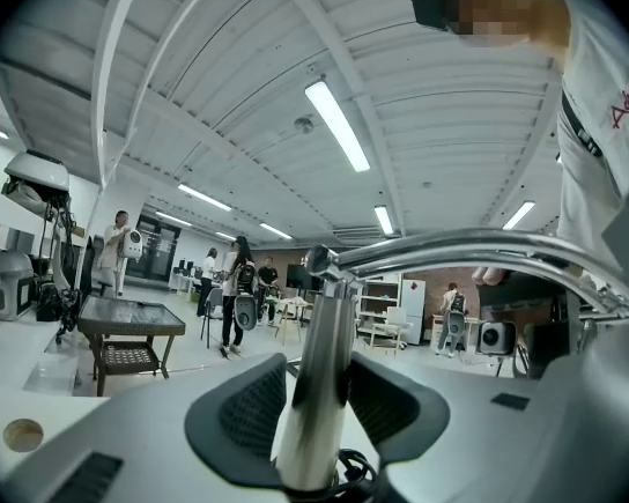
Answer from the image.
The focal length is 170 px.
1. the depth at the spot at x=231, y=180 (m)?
Roughly 3.18m from the viewpoint.
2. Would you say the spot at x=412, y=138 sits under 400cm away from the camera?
yes
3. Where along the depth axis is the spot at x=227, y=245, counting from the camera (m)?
Around 4.93m.
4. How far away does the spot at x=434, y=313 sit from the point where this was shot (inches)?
The camera is 144in from the spot at x=434, y=313.
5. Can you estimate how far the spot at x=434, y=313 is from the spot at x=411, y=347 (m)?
Just about 1.18m.
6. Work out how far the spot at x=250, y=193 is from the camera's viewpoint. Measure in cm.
Close to 362cm.
